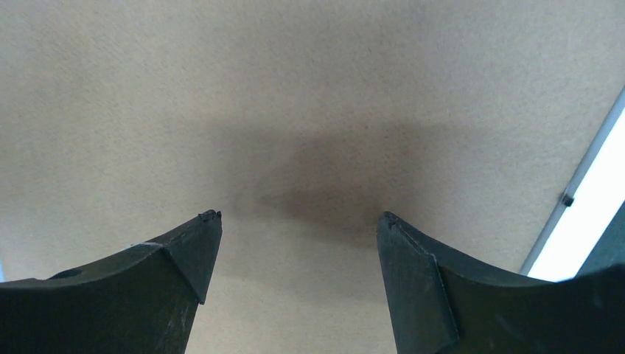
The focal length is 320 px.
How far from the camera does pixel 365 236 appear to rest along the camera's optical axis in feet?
0.520

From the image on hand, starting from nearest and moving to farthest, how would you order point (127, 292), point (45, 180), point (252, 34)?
point (127, 292) → point (252, 34) → point (45, 180)

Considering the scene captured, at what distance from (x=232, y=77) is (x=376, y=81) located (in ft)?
0.214

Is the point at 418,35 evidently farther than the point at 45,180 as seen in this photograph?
No

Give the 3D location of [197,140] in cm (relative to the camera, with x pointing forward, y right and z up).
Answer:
(16.0, -5.8, 2.0)

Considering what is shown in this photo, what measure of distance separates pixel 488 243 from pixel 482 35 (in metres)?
0.090

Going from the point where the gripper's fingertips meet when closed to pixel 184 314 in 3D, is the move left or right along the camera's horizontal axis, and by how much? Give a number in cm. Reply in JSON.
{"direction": "left", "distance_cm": 3.5}

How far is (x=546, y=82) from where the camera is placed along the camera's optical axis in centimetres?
12.0

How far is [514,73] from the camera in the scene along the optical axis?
0.122 meters

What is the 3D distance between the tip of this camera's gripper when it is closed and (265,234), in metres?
0.030

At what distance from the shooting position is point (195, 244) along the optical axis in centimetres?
11.6

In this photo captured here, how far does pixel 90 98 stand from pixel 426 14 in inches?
6.55

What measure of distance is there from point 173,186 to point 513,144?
16.4cm

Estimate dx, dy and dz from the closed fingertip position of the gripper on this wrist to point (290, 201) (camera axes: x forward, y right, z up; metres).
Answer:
(0.012, -0.004, 0.007)

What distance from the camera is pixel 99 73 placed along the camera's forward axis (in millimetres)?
159

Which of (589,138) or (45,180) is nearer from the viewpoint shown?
(589,138)

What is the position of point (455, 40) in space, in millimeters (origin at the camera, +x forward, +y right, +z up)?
(123, 55, 54)

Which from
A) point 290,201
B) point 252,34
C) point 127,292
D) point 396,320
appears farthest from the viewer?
point 290,201

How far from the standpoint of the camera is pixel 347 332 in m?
0.182

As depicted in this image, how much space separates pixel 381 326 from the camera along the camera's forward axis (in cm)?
17.6

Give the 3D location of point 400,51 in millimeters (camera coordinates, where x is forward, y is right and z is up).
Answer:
(128, 35, 52)

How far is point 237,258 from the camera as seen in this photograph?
18.0 cm

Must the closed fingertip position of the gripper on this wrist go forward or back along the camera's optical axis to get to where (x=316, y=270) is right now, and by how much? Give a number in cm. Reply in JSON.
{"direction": "forward", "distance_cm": 2.3}

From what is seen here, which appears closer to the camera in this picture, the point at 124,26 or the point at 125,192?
the point at 124,26

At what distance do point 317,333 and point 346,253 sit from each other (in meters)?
0.059

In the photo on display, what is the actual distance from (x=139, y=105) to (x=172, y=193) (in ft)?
0.158

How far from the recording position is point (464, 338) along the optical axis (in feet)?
0.216
